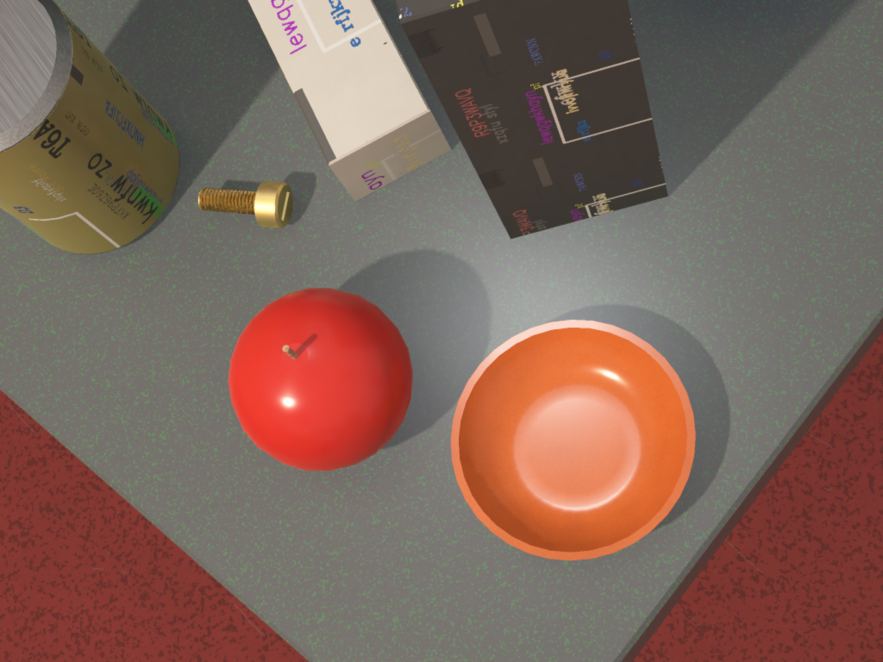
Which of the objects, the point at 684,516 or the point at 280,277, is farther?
the point at 280,277

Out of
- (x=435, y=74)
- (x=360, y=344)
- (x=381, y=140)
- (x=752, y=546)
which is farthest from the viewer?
(x=752, y=546)

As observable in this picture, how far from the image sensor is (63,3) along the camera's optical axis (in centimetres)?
67.4

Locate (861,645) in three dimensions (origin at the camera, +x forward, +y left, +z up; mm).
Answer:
(1101, -316, -236)

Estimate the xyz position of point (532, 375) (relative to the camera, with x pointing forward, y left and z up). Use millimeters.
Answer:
(565, -35, -17)

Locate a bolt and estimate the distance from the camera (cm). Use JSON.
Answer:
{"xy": [259, 202], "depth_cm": 60.0}

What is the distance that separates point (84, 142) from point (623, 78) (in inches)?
8.24

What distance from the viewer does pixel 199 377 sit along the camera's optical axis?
0.60 metres

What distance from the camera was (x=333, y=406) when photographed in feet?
1.72

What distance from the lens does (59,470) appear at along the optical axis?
129.1 cm

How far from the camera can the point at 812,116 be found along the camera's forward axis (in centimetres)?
57.7

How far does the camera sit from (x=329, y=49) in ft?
1.93

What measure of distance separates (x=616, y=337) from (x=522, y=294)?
1.93 inches

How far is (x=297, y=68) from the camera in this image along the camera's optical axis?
590 millimetres

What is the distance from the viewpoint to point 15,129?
0.53 m

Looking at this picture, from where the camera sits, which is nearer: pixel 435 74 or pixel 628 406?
pixel 435 74

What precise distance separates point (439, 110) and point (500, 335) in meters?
0.10

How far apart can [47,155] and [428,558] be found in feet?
0.69
